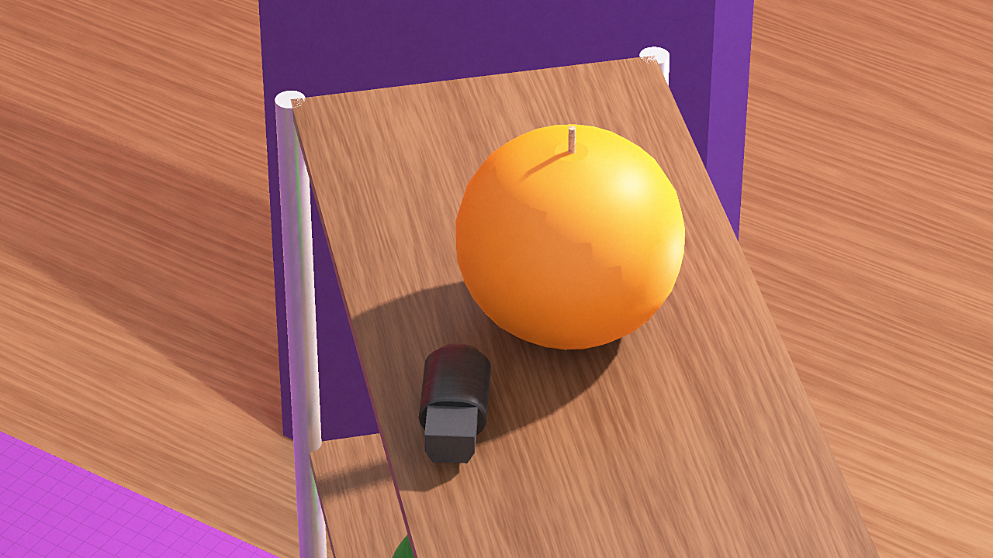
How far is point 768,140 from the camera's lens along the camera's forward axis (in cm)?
373.9

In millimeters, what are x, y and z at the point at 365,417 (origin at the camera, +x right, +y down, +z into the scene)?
(-139, 146, 3212)

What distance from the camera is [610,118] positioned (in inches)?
47.46

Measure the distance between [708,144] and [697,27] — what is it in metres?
0.123

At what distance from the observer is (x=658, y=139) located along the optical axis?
3.920ft

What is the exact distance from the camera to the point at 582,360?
1089mm

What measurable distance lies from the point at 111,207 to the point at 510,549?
8.743ft

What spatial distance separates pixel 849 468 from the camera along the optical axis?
3.270 meters

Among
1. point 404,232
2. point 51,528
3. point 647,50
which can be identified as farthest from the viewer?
point 51,528

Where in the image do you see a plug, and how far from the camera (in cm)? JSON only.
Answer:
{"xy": [454, 401], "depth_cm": 104.5}

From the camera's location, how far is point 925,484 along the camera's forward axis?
3.250 meters

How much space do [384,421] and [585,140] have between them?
0.121m

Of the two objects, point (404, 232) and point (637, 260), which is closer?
point (637, 260)

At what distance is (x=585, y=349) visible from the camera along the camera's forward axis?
1094 mm

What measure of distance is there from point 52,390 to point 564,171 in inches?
93.60

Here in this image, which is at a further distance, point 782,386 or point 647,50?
point 647,50

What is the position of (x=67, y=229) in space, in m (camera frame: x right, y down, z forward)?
(-0.508, -0.058, 3.597)

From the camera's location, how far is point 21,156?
3.712 metres
